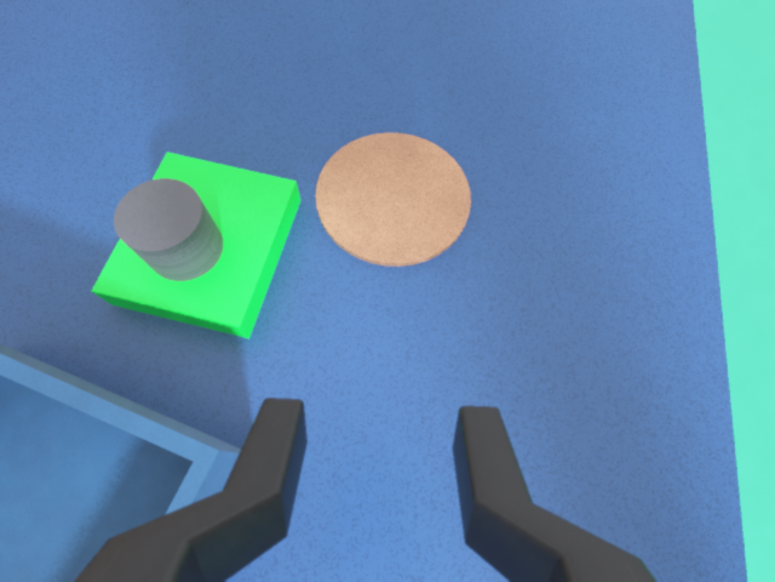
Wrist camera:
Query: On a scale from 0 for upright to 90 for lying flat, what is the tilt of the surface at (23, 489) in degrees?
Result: 90 deg.
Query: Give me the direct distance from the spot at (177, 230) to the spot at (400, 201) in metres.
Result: 0.132 m.
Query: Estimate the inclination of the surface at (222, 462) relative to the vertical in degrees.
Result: 0 deg.
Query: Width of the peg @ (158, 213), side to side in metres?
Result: 0.041 m.
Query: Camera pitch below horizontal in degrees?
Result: 67 deg.
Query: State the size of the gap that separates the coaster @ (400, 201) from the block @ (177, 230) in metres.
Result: 0.010 m.
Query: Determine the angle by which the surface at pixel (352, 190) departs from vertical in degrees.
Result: 90 deg.
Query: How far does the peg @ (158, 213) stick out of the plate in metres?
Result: 0.034 m.
